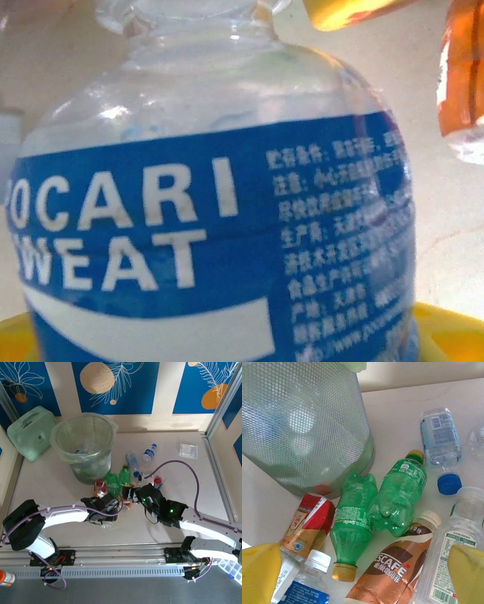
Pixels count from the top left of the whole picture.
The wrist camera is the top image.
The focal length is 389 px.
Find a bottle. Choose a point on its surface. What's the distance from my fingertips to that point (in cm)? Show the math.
Where the fingertips would meet: pixel (241, 312), depth ≈ 9.4 cm
Bottle: pixel (215, 228), depth ≈ 5.0 cm
Forward = object depth - fingertip depth = 5.0 - 9.4 = -4.4 cm
Right of the fingertips ≈ -0.4 cm
Down from the fingertips ≈ -2.7 cm
Total distance = √(forward² + right² + down²) = √((-4.4)² + (-0.4)² + (-2.7)²) = 5.2 cm
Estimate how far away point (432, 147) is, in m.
0.118
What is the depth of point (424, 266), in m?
0.121
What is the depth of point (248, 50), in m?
0.064
